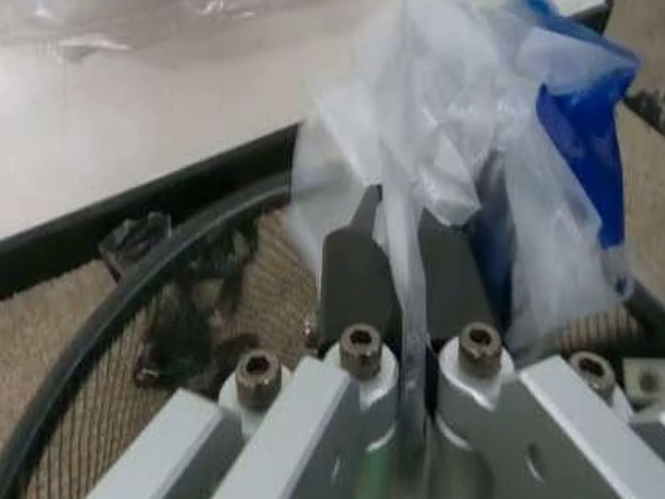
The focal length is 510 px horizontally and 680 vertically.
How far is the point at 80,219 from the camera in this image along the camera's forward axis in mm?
459

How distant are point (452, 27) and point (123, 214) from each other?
39.1 centimetres

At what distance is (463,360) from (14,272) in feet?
1.575

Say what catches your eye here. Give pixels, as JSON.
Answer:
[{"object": "film", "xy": [472, 134]}]

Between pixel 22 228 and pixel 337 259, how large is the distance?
0.427 meters

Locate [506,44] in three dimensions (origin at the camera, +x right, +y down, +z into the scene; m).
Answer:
(0.059, -0.052, 0.166)

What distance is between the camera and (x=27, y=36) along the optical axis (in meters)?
0.310

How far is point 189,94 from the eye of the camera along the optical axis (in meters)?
0.434

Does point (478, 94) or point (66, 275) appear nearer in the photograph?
point (478, 94)

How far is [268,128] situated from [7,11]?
0.777ft

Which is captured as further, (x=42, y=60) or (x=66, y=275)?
(x=66, y=275)

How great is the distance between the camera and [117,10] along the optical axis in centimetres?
31.5

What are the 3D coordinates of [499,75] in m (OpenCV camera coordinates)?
(0.055, -0.043, 0.163)

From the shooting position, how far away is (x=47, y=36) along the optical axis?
0.313m

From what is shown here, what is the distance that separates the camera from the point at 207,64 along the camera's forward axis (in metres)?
0.423

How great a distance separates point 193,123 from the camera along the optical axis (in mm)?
456

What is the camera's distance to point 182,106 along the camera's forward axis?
0.440m

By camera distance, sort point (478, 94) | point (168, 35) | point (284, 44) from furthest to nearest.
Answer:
point (284, 44) > point (168, 35) > point (478, 94)
